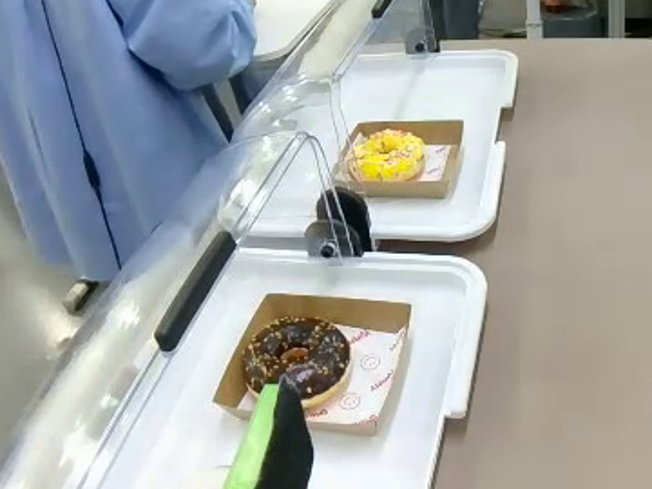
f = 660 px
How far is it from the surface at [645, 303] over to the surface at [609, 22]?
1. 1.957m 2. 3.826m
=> 1
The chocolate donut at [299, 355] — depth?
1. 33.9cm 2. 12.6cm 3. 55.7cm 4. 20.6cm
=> 3
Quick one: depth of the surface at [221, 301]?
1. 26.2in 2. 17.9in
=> 1
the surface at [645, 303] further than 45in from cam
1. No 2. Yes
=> 1
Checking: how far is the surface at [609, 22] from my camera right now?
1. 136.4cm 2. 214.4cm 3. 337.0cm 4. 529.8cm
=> 2
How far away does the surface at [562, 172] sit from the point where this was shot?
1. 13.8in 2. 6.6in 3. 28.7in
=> 3
